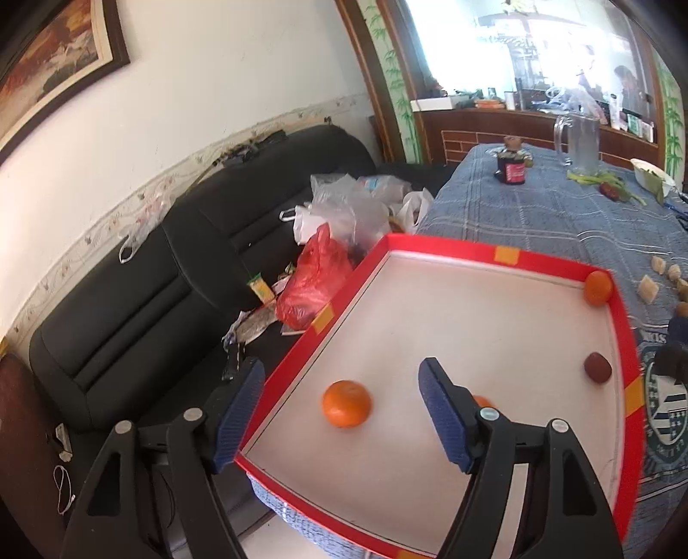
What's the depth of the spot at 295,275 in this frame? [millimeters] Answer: 677mm
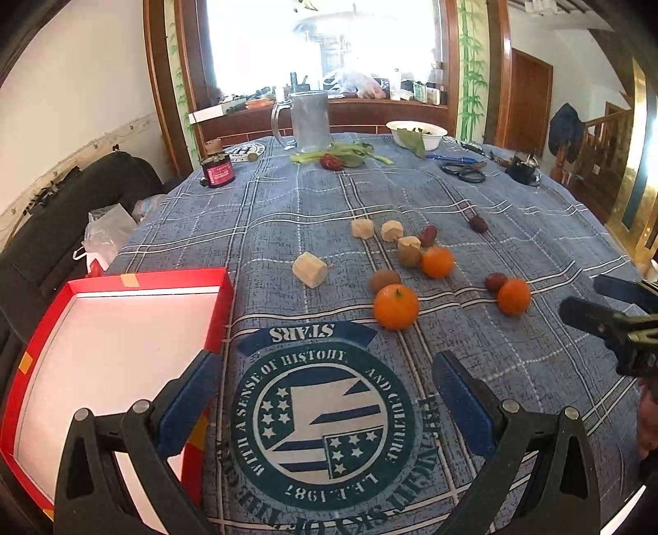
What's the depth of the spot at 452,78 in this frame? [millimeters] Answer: 694mm
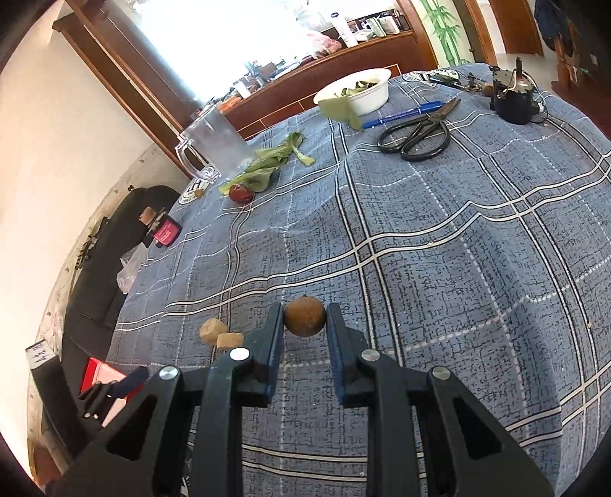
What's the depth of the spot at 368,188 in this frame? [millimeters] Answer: 216mm
